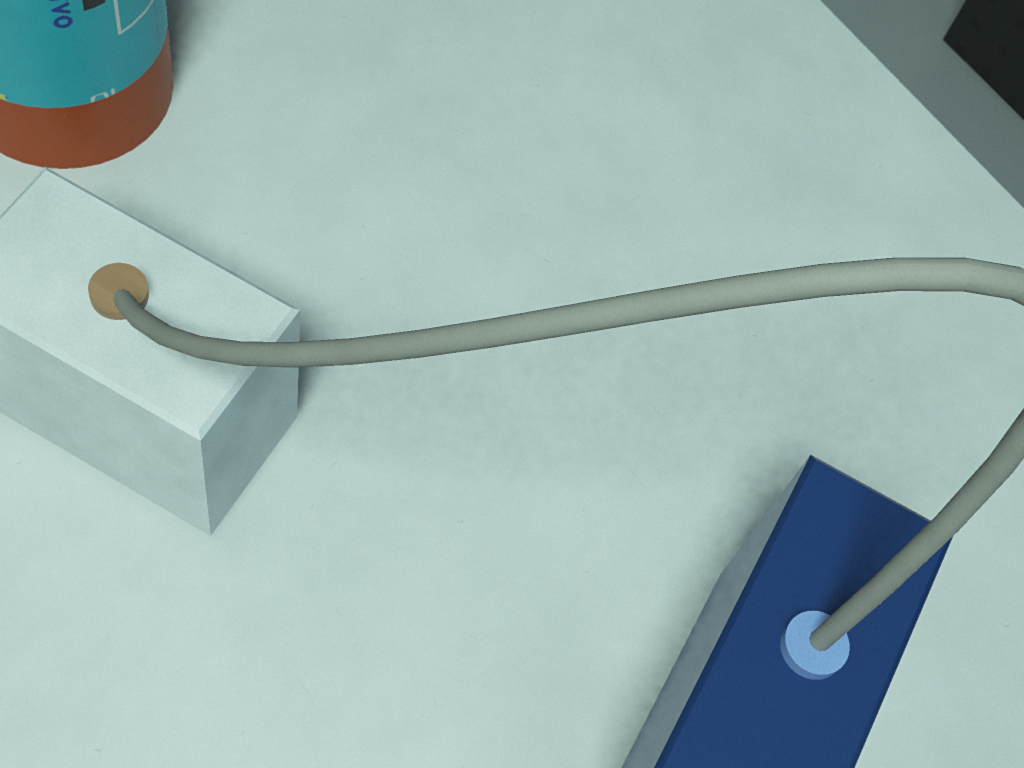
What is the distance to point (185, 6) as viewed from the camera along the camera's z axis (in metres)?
0.651

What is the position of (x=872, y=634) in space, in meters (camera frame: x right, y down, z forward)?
(0.107, 0.074, 0.436)

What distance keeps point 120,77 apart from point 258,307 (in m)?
0.141

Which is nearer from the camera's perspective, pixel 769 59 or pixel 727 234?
pixel 727 234

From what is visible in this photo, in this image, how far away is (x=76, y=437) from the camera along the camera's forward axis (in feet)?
1.723

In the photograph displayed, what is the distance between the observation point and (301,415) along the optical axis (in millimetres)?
566

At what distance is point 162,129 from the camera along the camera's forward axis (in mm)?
619

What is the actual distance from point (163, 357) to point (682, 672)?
19.9cm

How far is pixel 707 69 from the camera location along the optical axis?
0.677 meters

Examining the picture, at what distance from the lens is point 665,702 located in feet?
1.598

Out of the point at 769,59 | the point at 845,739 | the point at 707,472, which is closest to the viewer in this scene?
the point at 845,739

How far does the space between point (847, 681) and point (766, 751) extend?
0.034 m

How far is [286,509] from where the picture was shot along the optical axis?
54.7 centimetres

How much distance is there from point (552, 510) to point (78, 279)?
0.195m

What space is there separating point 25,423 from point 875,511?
1.004ft

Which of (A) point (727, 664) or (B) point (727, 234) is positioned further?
(B) point (727, 234)

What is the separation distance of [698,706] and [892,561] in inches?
2.82

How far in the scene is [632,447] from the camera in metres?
0.580

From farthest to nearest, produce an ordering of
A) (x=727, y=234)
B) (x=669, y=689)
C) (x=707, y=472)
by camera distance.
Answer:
1. (x=727, y=234)
2. (x=707, y=472)
3. (x=669, y=689)

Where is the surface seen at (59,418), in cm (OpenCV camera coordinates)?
(-16.0, 1.2, 51.8)

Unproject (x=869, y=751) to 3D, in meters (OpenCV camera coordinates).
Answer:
(0.130, 0.134, 0.536)

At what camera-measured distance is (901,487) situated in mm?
589

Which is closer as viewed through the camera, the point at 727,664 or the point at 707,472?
the point at 727,664
